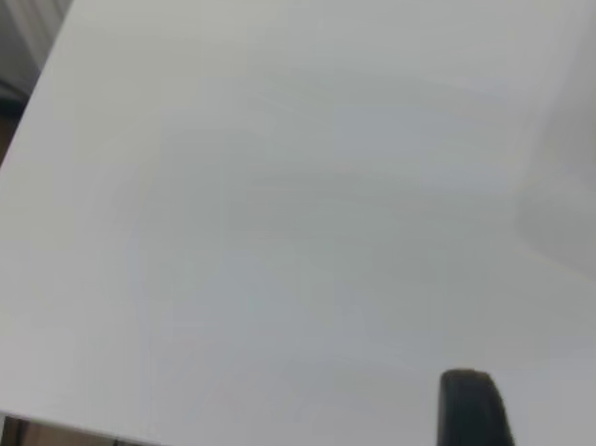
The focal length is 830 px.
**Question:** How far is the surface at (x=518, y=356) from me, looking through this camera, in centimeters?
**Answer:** 48.3 cm.

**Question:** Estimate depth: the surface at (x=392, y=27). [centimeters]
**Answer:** 58.6 cm.

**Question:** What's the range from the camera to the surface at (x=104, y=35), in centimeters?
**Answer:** 59.3 cm.

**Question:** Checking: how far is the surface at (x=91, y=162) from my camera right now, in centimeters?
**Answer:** 55.1 cm.

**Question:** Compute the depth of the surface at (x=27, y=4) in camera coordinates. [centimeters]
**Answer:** 93.2 cm.

